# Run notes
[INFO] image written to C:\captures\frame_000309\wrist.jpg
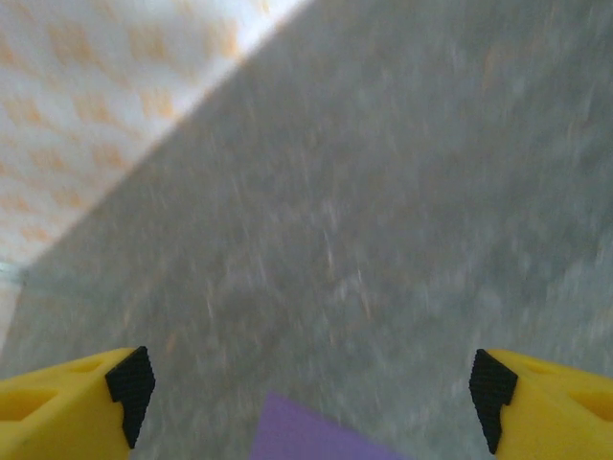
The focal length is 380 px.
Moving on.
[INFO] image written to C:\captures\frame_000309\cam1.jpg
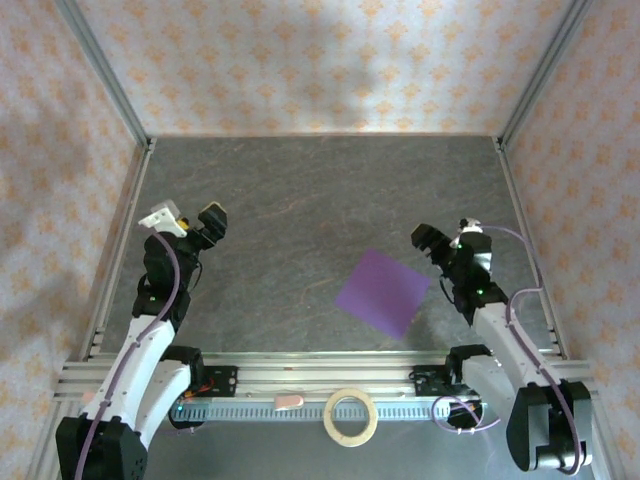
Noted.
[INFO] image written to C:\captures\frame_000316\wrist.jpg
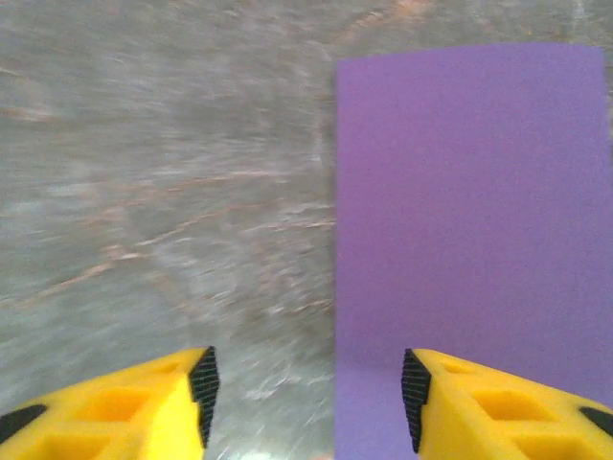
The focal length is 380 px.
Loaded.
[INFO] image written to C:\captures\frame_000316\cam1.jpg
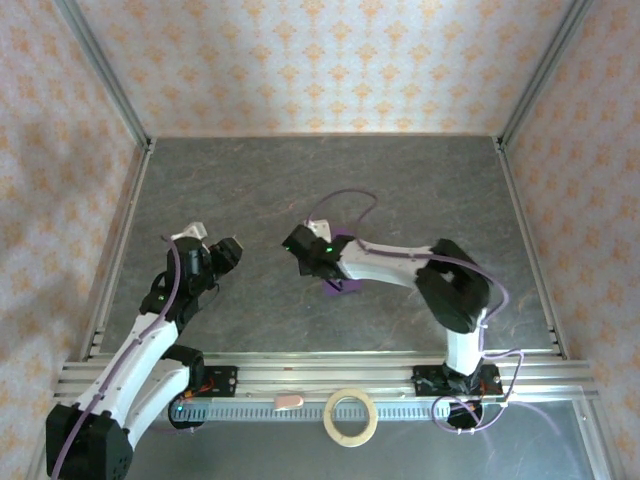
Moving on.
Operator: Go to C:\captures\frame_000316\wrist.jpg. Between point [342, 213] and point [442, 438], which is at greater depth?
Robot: point [342, 213]
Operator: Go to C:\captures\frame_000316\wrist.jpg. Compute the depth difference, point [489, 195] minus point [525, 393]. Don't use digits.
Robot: sixty-nine millimetres
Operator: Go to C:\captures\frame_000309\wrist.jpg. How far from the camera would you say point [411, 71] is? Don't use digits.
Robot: two hundred ninety-five millimetres
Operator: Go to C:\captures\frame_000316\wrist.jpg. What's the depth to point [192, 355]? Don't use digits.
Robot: eighty-five millimetres
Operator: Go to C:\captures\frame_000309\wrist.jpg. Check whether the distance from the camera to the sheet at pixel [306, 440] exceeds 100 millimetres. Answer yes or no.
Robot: yes
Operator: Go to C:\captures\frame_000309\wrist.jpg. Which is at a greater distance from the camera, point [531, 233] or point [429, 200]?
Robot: point [429, 200]
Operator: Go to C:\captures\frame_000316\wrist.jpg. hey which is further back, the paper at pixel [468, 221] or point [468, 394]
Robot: the paper at pixel [468, 221]
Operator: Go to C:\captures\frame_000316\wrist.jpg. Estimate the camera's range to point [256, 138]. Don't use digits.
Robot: one hundred forty-five millimetres
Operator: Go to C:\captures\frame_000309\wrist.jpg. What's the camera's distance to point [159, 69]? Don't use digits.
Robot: five hundred fourteen millimetres
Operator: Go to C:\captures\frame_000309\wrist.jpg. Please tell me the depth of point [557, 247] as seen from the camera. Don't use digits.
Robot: one hundred eighty-four millimetres
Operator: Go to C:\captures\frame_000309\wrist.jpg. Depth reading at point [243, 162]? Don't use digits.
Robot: four hundred three millimetres
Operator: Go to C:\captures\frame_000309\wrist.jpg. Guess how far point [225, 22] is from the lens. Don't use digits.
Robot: four hundred seventy-five millimetres
